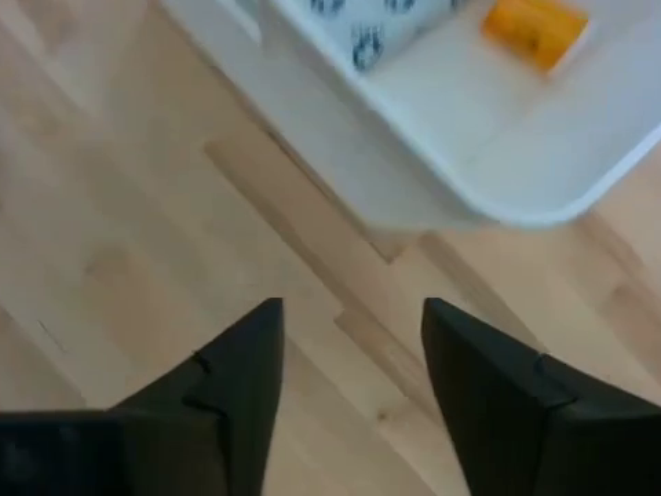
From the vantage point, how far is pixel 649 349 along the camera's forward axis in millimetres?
333

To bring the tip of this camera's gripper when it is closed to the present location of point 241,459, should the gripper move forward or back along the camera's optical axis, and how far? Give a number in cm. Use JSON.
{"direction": "back", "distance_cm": 4.2}

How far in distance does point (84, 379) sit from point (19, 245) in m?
0.106

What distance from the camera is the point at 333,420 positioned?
1.036 feet

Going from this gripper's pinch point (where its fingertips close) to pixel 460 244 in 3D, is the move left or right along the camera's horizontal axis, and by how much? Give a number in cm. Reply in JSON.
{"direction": "right", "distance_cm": 8.7}

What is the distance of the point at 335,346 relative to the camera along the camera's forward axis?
0.320 m

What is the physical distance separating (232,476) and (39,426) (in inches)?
1.36

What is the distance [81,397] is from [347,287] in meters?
0.202

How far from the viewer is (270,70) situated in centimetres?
32.6

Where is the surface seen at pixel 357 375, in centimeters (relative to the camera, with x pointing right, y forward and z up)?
(1.9, 31.9, -9.1)

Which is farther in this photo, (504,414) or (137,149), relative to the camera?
(137,149)

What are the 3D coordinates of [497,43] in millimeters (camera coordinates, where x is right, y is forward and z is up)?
(124, 334, 152)

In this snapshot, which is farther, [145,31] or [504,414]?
[145,31]

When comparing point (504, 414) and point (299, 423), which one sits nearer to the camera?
point (504, 414)

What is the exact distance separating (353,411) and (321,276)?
0.323ft

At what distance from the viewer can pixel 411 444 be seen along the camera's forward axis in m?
0.317

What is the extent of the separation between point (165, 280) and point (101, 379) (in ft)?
0.271

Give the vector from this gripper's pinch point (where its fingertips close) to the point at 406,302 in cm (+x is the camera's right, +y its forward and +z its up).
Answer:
(4.7, 21.6, -2.1)

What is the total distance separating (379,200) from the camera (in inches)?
12.94

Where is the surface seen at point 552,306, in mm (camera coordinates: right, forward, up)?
(164, 332, -43)

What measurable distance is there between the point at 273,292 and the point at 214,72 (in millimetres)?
168

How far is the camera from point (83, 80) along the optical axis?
1.057 ft

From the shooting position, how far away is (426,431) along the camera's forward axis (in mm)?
319

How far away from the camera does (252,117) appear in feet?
1.072

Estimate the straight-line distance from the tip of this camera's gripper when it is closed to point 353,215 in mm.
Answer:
221
